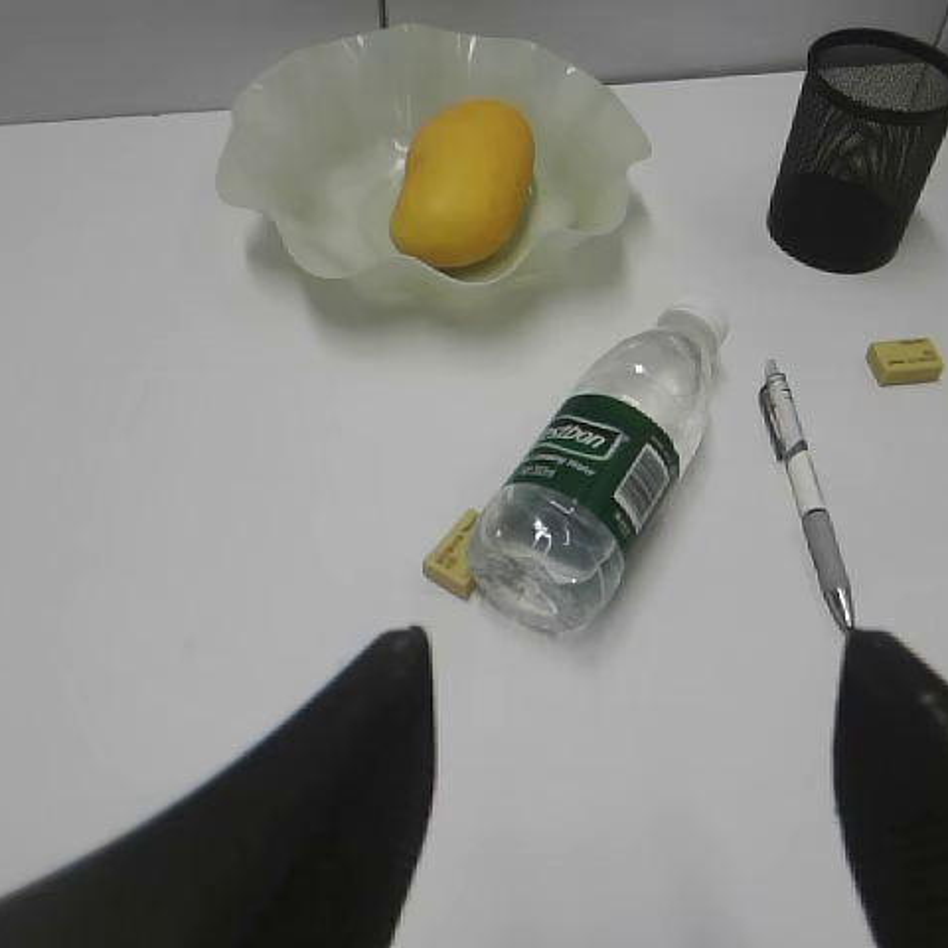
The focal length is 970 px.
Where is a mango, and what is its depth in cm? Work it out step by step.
Pixel: (473, 157)
Opposite edges: (406, 167), (527, 199)
Size in pixels = sqrt((527 - 406)**2 + (199 - 167)**2) = 125 px
Physical size ~ 6.4 cm
Depth = focal length * physical size / size in pixels = 970 * 6.4 / 125 = 49.7 cm
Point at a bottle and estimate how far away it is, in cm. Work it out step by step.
Pixel: (552, 542)
Opposite edges: (549, 425), (664, 490)
Size in pixels = sqrt((664 - 549)**2 + (490 - 425)**2) = 132 px
Physical size ~ 5.3 cm
Depth = focal length * physical size / size in pixels = 970 * 5.3 / 132 = 38.9 cm
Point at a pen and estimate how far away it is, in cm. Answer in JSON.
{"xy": [789, 439], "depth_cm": 45.1}
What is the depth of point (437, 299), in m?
0.49
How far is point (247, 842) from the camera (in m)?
0.07
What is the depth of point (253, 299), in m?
0.49
